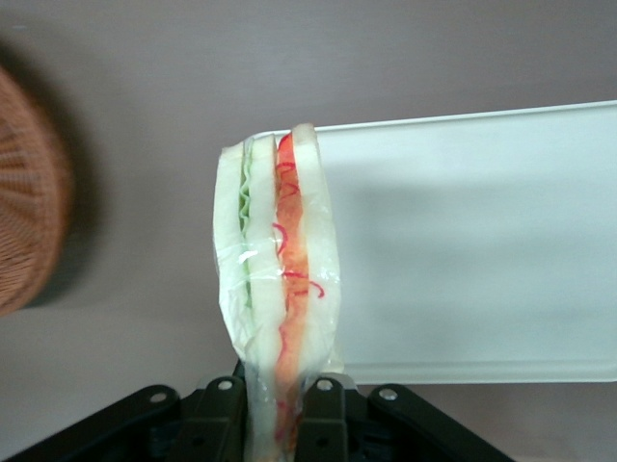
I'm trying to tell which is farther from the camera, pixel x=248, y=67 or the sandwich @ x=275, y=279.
pixel x=248, y=67
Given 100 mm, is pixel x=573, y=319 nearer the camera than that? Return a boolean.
false
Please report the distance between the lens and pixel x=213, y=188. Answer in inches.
14.1 in
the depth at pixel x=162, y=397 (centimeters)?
11.0 cm
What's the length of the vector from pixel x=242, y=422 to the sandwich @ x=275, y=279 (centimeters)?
4.9 cm
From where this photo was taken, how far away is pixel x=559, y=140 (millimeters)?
313 mm
